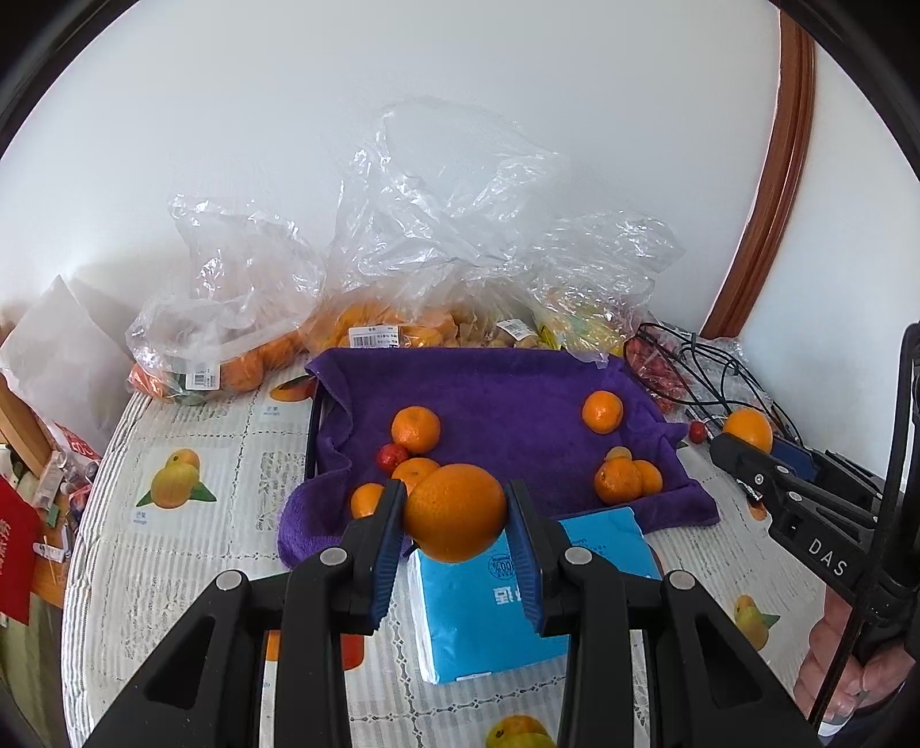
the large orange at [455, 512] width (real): 32 millimeters
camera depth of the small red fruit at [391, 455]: 268 millimeters
